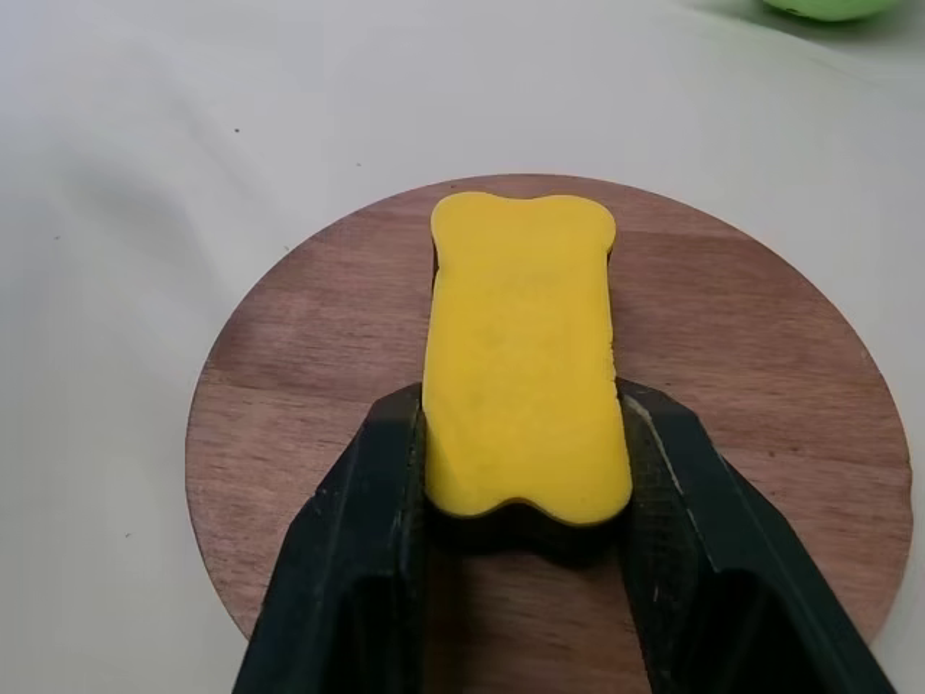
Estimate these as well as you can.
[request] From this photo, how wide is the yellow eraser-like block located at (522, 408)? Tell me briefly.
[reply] Probably around 1 inch.
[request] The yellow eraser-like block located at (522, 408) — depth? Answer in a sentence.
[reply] The camera is 3 inches from the yellow eraser-like block located at (522, 408).
